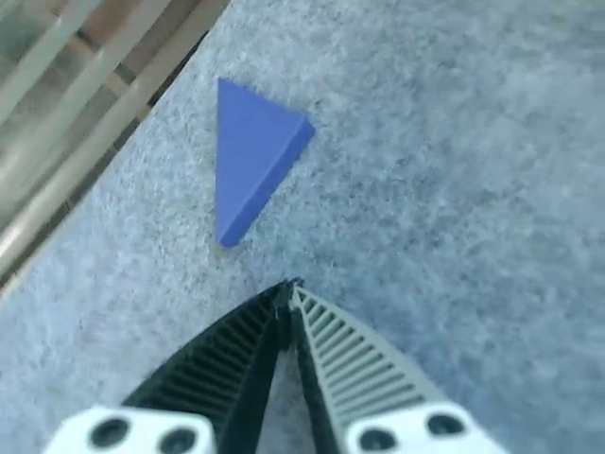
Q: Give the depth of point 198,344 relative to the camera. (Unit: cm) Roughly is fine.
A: Looks like 10 cm.
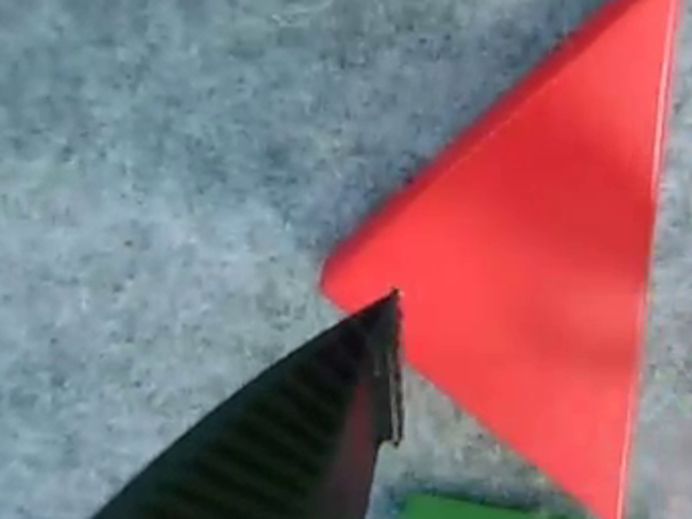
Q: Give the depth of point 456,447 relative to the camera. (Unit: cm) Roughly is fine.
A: Looks like 16 cm.
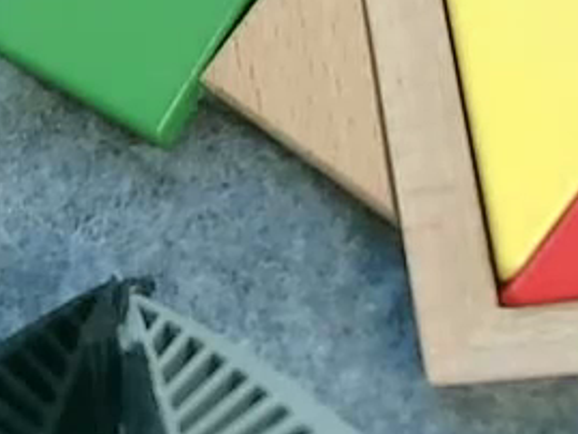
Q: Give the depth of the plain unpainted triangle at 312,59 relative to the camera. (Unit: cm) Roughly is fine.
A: Looks like 14 cm.
